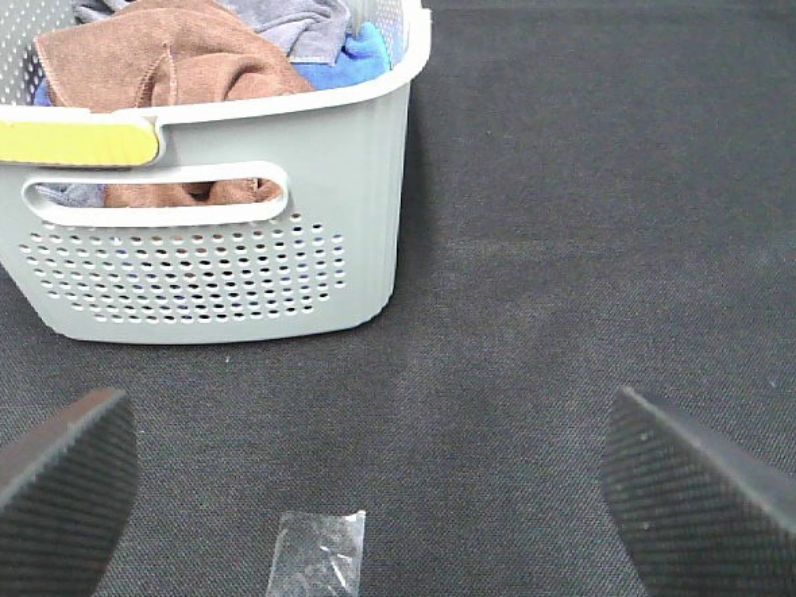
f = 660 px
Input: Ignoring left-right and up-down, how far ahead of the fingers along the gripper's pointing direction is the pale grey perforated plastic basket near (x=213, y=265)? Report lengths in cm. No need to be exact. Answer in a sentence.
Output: Ignoring sideways offset, the pale grey perforated plastic basket near (x=213, y=265) is ahead of the fingertips along the approach axis by 23 cm.
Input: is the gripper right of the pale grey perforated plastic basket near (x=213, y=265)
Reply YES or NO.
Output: YES
